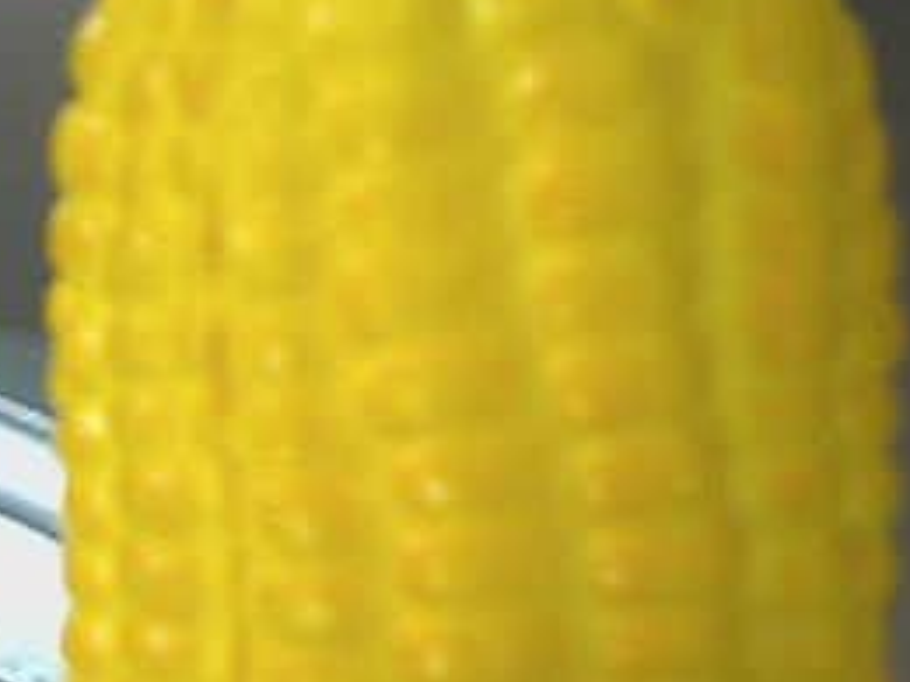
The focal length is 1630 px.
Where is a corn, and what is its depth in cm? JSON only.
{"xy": [477, 327], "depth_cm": 9.0}
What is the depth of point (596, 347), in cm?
9.1
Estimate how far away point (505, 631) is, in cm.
9.0
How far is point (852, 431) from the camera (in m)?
0.096
